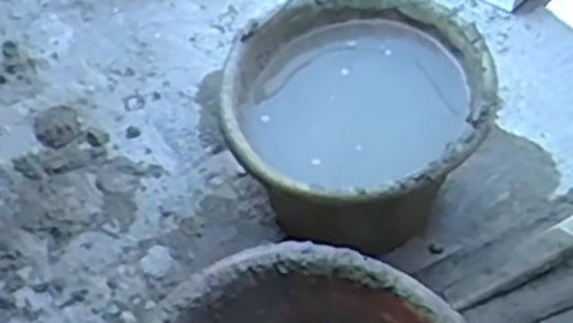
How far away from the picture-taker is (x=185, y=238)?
0.809 m

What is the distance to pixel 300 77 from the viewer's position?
0.785m

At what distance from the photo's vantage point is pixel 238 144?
26.40 inches

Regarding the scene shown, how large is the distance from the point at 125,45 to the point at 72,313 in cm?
36.6

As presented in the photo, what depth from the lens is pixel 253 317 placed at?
0.619 metres

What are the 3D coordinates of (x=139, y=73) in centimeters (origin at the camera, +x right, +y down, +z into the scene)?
(-17.6, -10.5, 95.7)

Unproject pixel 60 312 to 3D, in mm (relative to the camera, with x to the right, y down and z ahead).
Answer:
(-217, 145, 759)

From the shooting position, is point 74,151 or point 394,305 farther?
point 74,151

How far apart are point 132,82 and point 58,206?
0.617 feet

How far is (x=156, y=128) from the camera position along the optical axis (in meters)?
0.899

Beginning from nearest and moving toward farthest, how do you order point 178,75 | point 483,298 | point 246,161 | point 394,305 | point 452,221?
point 394,305, point 246,161, point 483,298, point 452,221, point 178,75

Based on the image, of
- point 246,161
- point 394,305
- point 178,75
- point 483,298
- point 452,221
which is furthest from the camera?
point 178,75

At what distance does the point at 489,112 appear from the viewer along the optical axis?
666 mm

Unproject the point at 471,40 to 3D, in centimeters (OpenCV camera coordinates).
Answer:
(16.8, -11.0, 73.1)

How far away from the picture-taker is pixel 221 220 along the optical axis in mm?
820

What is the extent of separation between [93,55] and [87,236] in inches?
10.47

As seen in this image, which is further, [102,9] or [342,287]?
[102,9]

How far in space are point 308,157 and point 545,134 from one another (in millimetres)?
278

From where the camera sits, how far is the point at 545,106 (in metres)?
0.923

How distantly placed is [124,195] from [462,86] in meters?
0.365

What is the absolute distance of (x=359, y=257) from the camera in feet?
1.955

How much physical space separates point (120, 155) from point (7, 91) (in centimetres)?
17.7
